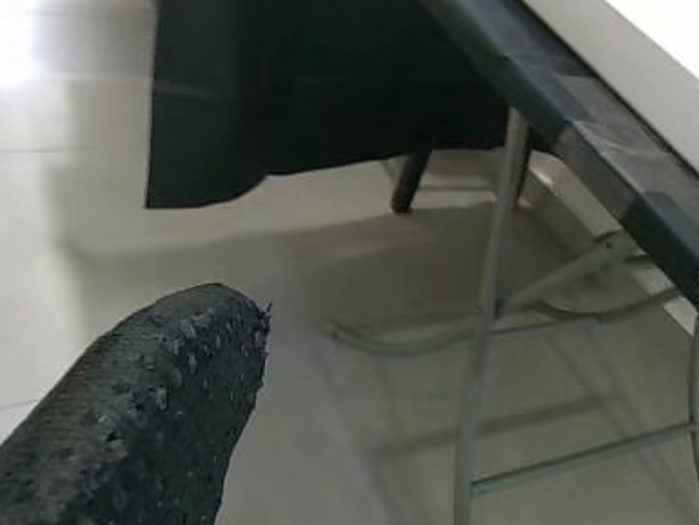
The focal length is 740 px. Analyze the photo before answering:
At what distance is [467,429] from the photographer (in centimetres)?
82.2

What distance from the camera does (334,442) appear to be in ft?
3.299

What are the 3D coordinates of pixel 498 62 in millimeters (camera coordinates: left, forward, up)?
(-89, 429, 118)

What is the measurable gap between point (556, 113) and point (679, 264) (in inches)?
4.44

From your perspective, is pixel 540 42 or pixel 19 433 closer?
pixel 19 433

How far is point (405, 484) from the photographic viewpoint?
3.200ft

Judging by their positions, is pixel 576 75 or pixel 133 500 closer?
pixel 133 500

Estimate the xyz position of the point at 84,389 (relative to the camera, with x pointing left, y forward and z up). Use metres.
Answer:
(0.024, 0.073, -0.012)

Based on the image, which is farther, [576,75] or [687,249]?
[576,75]

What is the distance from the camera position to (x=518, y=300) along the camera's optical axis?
30.08 inches

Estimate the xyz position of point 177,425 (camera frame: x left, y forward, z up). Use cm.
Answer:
(1.7, 7.7, -1.6)

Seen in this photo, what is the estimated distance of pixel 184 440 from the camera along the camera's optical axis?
0.258ft

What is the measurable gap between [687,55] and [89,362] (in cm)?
39.2

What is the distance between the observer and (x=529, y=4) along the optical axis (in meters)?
0.491

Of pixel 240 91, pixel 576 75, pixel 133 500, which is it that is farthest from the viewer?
pixel 240 91

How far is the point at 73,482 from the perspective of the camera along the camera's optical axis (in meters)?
0.064

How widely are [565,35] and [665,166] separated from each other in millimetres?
137

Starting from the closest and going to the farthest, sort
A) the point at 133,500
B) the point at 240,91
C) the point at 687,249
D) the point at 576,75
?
the point at 133,500, the point at 687,249, the point at 576,75, the point at 240,91

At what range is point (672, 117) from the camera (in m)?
0.378

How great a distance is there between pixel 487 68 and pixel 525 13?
0.081 m

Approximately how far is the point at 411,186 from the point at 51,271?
0.642m

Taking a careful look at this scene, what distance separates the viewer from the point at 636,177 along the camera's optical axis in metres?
0.344

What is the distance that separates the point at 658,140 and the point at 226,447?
0.352m
